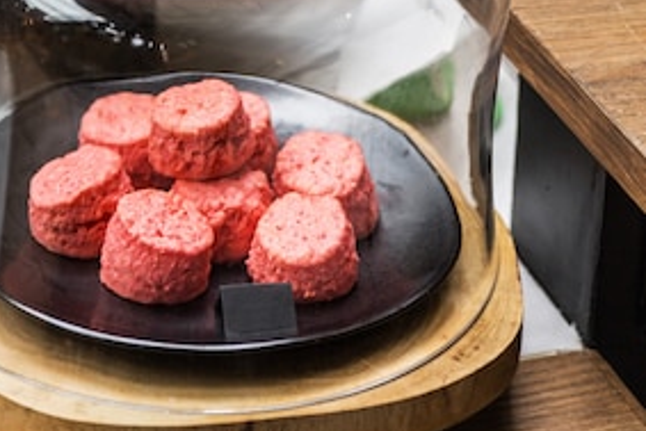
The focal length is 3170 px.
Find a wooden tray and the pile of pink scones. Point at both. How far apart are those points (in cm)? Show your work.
Wooden tray: at (197, 395), depth ≈ 137.5 cm
Pile of pink scones: at (206, 197), depth ≈ 144.6 cm
Difference in the image plane ≈ 7.8 cm
Depth difference = 144.6 - 137.5 = 7.1 cm
Total distance = √(difference in the image plane² + depth difference²) = √(7.8² + 7.1²) = 10.5 cm
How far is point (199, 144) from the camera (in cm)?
145.4
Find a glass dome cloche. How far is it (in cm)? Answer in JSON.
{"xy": [202, 128], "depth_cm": 145.4}
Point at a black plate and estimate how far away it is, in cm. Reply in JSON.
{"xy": [197, 322], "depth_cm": 139.8}
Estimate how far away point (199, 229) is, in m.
1.420
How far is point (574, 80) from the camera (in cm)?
148.7
